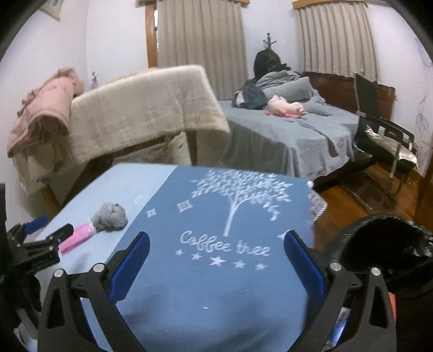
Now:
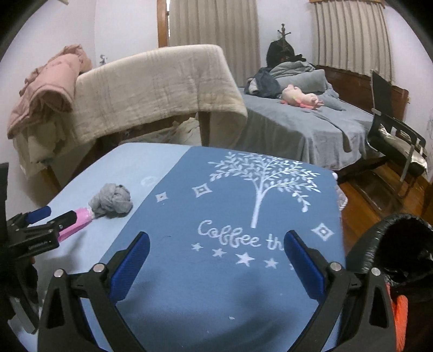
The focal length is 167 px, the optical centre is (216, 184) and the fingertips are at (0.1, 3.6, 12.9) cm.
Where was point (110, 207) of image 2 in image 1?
[109, 222]
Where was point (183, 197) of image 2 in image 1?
[169, 212]
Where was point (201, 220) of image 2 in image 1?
[183, 231]
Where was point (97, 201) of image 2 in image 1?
[97, 217]
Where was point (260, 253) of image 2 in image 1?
[230, 256]
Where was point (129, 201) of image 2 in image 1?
[124, 217]
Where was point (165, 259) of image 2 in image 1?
[155, 263]
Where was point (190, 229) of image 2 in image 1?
[174, 239]
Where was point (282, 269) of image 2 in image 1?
[249, 269]
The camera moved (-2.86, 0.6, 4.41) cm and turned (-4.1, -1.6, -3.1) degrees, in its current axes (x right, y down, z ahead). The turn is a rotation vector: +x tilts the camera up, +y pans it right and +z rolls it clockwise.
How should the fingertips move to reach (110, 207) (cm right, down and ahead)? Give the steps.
Match in image 1: (109, 222)
Lens distortion: too large to triangulate
Estimated depth ≈ 20.2 cm
Right of the camera ≈ -15.2 cm
Down from the camera ≈ 3.3 cm
From the fingertips = (right, down, depth) - fingertips = (-15.2, 3.3, 20.2) - (0.1, 3.6, 12.9) = (-15.3, -0.3, 7.3) cm
Between the fingers? no
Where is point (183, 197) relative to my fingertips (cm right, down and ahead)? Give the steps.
Match in image 1: (169, 212)
Lens distortion: too large to triangulate
Estimated depth ≈ 24.9 cm
Right of the camera = (x - centre x) * depth / focal length = (183 - 216) * 24.9 / 167 = -4.9 cm
Down from the camera = (y - centre y) * depth / focal length = (197 - 184) * 24.9 / 167 = 1.9 cm
From the fingertips = (right, down, depth) - fingertips = (-4.9, 1.9, 24.9) - (0.1, 3.6, 12.9) = (-5.0, -1.7, 12.0) cm
Between the fingers? no
